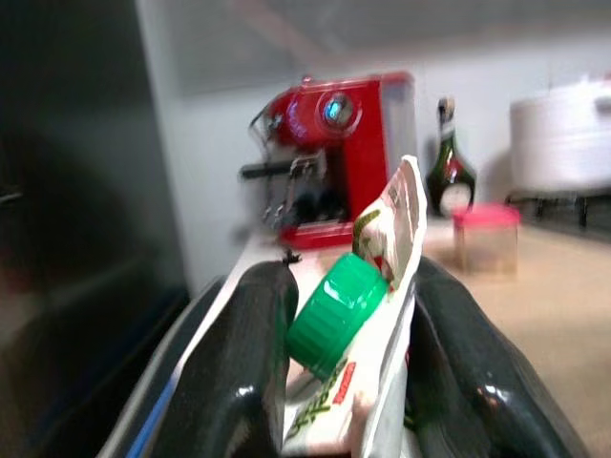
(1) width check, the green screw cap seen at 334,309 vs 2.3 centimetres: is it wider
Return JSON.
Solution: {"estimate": false}
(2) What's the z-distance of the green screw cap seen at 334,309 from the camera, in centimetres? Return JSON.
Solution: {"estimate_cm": 7.8}
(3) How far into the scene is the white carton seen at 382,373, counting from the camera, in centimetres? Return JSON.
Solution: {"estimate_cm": 6.7}
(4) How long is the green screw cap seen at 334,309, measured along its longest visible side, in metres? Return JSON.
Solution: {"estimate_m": 0.025}
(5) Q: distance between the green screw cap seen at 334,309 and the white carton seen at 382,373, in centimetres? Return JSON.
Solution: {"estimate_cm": 1.6}
